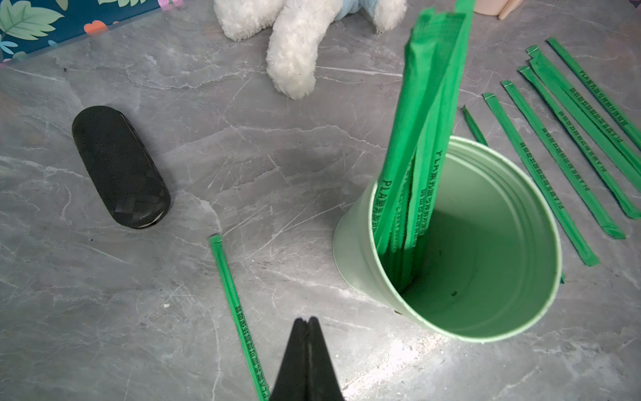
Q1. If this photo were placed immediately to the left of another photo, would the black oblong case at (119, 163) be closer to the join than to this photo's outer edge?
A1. no

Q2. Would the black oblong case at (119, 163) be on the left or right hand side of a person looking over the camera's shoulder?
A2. left

